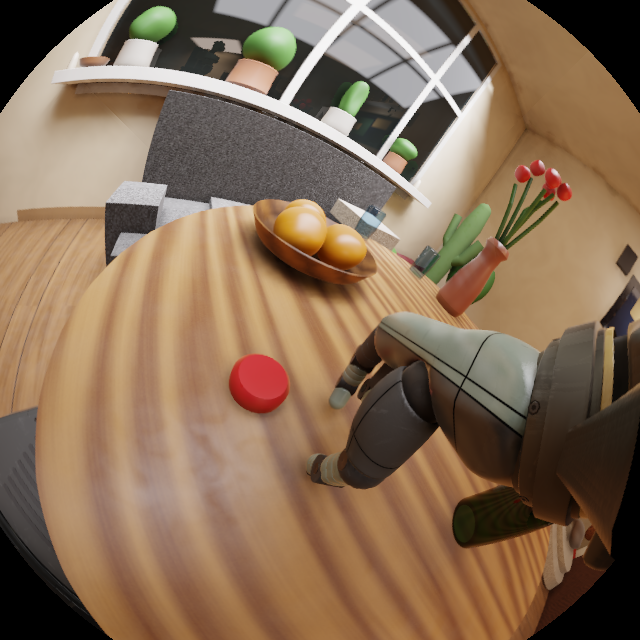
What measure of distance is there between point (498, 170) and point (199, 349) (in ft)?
10.689

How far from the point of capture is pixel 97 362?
0.406 ft

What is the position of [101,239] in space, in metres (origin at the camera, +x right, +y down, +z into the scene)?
(-1.094, -0.403, 0.725)

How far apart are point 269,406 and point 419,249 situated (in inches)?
103.91

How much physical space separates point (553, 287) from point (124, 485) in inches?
112.33

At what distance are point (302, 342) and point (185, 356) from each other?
0.133 m

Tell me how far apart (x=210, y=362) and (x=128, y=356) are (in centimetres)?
7.7

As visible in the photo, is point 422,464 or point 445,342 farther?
point 422,464

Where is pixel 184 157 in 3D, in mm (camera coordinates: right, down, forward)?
(-548, -657, 649)

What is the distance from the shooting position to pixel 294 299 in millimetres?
318

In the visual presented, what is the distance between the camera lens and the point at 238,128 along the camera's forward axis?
0.656 m

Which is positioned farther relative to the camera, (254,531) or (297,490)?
(297,490)

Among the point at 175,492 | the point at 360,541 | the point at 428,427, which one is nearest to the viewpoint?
the point at 428,427

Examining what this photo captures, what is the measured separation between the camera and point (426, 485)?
0.196 metres

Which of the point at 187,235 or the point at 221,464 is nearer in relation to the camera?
the point at 221,464

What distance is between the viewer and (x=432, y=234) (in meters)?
2.245

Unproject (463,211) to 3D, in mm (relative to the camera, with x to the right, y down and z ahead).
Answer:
(1691, -1278, 2126)

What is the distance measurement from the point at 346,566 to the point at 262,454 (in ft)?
0.405

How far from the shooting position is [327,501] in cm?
14.8

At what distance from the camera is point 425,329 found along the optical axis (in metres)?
0.097

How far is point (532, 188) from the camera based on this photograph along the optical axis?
4.736 ft

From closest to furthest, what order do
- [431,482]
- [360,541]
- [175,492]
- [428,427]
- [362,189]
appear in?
[428,427]
[175,492]
[360,541]
[431,482]
[362,189]

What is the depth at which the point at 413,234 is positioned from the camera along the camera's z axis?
212.1 cm
